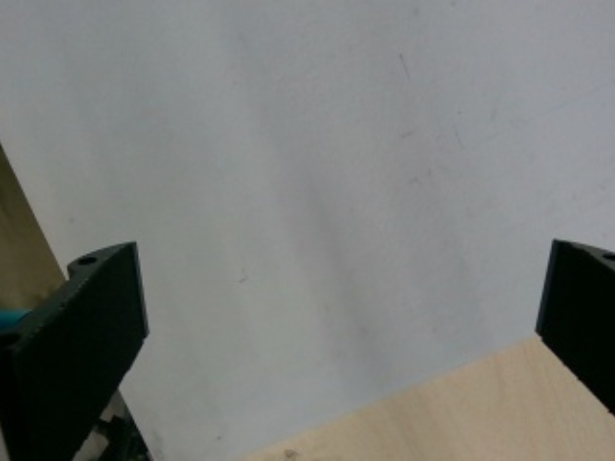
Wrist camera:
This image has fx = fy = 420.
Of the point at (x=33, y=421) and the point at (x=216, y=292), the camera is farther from the point at (x=216, y=292).
